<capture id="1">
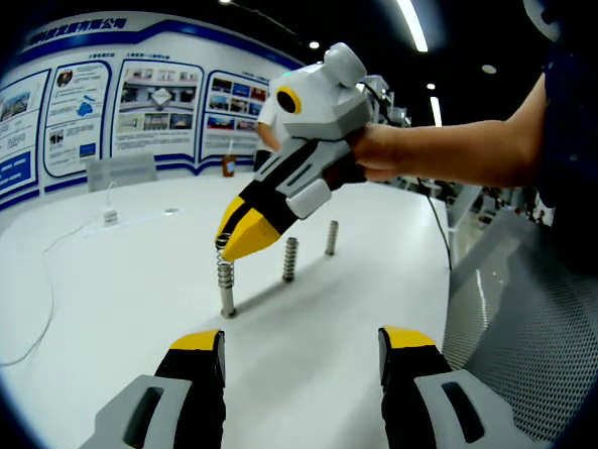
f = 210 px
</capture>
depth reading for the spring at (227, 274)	17.6 centimetres
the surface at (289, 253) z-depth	25.2 centimetres
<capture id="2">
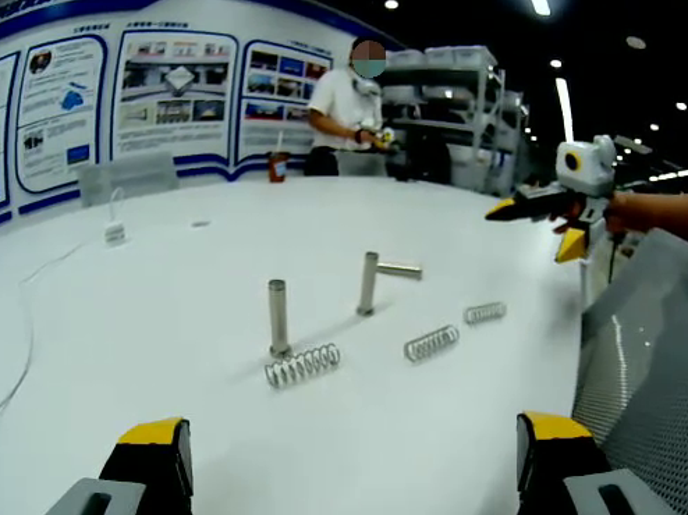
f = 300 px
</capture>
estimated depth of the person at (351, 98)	152.0 centimetres
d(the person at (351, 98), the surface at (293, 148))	116.9 centimetres
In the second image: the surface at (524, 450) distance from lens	7.1 centimetres
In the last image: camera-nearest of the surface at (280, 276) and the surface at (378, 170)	the surface at (280, 276)
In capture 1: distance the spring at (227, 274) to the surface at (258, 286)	8.2 centimetres
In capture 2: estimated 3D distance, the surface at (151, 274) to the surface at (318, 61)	281.3 centimetres
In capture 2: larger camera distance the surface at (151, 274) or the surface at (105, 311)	the surface at (151, 274)
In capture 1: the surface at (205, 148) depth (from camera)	215.0 centimetres
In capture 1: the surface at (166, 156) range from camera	182.6 centimetres
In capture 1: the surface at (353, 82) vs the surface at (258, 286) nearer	the surface at (353, 82)
